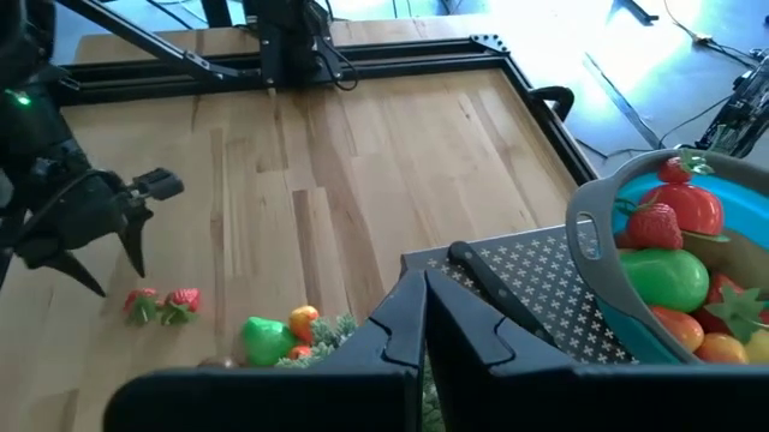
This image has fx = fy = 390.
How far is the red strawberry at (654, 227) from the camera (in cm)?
27.2
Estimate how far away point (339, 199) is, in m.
0.52
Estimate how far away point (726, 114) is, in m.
1.48
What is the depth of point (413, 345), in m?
0.06
